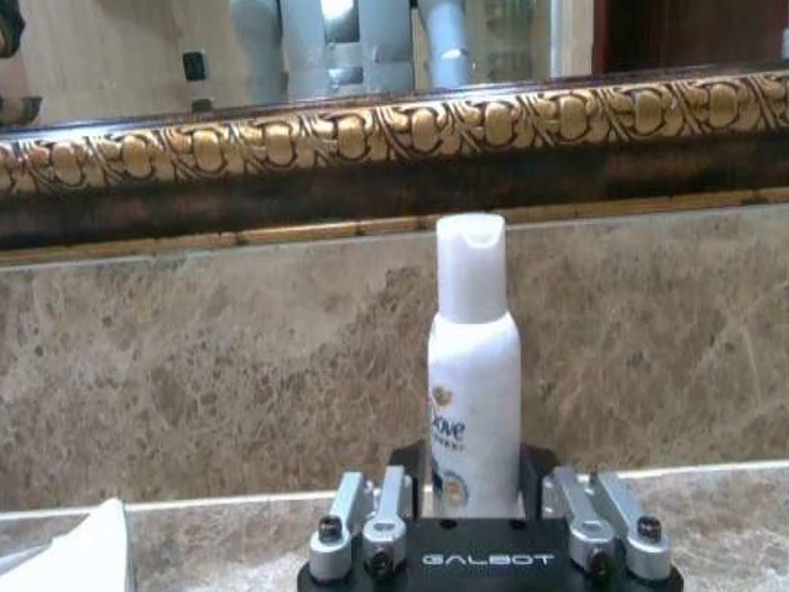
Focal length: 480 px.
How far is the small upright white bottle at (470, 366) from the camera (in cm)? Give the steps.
Physical span ≈ 3.7 cm
Edges: (428, 366), (520, 366)
Apparent span = 520 - 428 = 92 px
Depth = focal length * physical span / apparent span = 480 * 3.7 / 92 = 19.3 cm
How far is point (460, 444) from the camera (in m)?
0.188
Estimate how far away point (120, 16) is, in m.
2.051
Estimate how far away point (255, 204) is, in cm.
27.5
